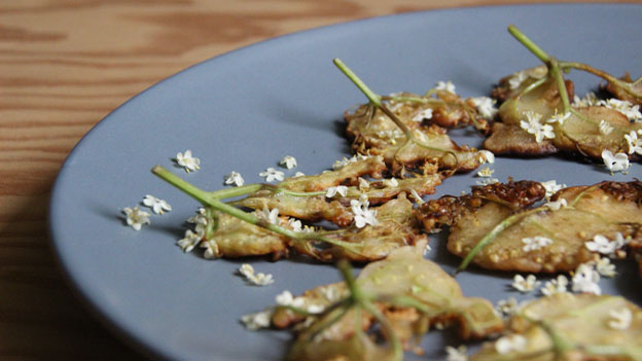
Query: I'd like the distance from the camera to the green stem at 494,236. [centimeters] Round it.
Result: Approximately 40 cm.
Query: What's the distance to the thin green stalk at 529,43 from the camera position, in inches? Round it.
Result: Approximately 19 in.
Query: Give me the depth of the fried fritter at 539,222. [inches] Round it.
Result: Approximately 16 in.
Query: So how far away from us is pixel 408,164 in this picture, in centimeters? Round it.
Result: Approximately 46 cm.
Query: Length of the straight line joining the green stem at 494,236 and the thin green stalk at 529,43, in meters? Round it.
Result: Approximately 0.12 m.
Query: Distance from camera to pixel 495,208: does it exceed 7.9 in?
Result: Yes.
